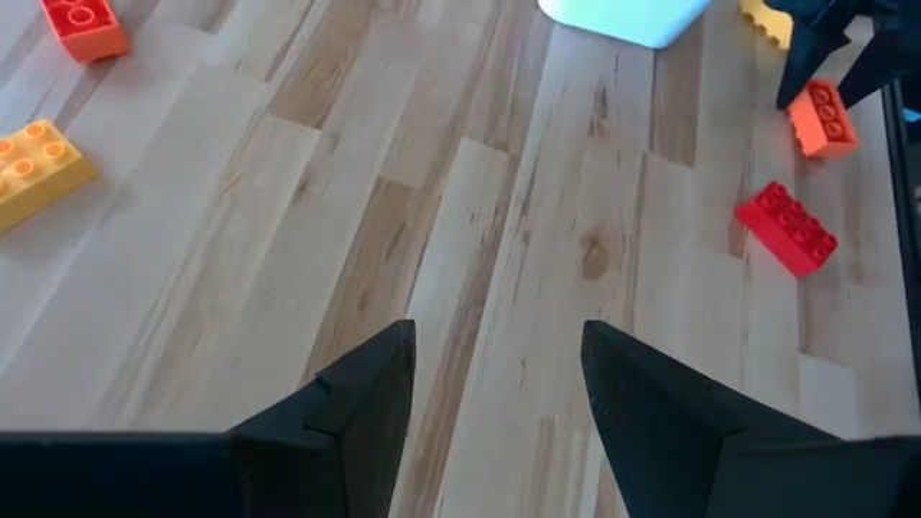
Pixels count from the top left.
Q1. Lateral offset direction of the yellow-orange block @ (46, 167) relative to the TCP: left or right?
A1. From what I can see, left.

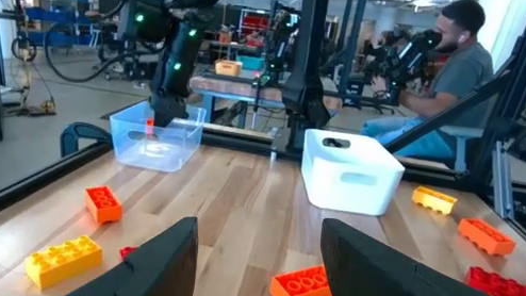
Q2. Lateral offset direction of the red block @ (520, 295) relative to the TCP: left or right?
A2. From what I can see, right.

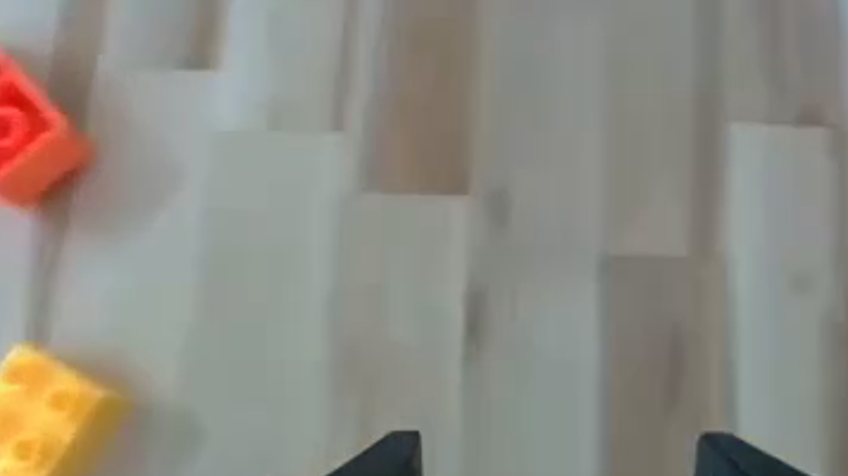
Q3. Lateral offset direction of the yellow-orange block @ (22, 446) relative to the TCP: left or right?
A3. From what I can see, left.

